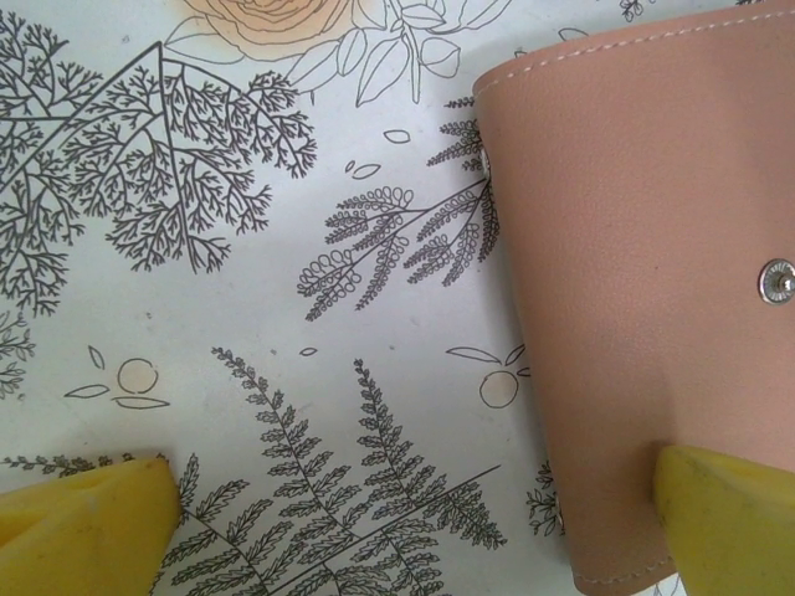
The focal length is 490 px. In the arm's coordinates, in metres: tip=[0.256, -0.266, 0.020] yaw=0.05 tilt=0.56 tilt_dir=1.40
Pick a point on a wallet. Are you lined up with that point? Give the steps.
Wallet: at (639, 143)
Spot straight below the gripper: (406, 467)
Gap right in the picture ≈ 0.041 m
Gap up in the picture ≈ 0.062 m
Picture right, in the arm's axes = (cos(yaw), sin(yaw)) = (cos(0.05), sin(0.05)) = (0.999, 0.050)
Picture up, in the arm's axes = (-sin(yaw), cos(yaw)) = (-0.050, 0.999)
Move = gap right × picture right + gap up × picture up = 0.041 × (0.999, 0.050) + 0.062 × (-0.050, 0.999) = (0.038, 0.064) m
New position = tip + move = (0.256, -0.266) + (0.038, 0.064) = (0.294, -0.202) m
Distance to move = √(0.038² + 0.064²) = 0.074 m
Lined up (within 0.02 m)? 0.074 ≥ 0.02, so no
